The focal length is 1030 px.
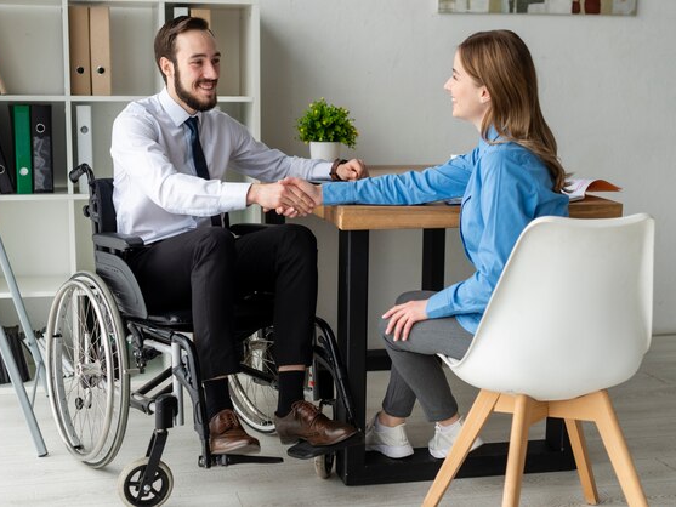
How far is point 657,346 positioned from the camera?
4.10 m

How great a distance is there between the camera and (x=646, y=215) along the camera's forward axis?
6.77 ft

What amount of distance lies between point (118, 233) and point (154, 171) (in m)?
0.24

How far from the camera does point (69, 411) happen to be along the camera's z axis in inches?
125

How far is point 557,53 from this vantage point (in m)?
3.94

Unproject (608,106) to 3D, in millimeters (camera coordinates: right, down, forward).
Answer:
(1054, -574, 4042)

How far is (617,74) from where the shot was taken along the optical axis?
13.2ft

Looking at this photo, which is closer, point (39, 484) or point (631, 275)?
point (631, 275)

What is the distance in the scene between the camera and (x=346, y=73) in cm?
375

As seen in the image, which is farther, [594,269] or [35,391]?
[35,391]

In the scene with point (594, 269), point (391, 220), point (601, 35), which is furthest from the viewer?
point (601, 35)

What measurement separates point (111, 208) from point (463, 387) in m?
1.40

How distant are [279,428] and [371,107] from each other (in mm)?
1624

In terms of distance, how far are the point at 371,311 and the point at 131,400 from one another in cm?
152

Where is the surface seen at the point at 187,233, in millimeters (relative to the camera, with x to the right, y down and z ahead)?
(-369, -49, 2532)

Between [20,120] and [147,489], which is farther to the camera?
[20,120]

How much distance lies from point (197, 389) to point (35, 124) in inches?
54.1

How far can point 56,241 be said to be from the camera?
3.66m

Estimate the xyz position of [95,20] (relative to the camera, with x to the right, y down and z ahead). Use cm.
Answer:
(-78, -75, 331)

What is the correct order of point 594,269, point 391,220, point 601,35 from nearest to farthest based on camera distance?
point 594,269 → point 391,220 → point 601,35

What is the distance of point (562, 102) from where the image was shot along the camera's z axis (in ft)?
13.1

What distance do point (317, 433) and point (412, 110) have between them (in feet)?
5.62

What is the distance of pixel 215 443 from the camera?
2.38 metres
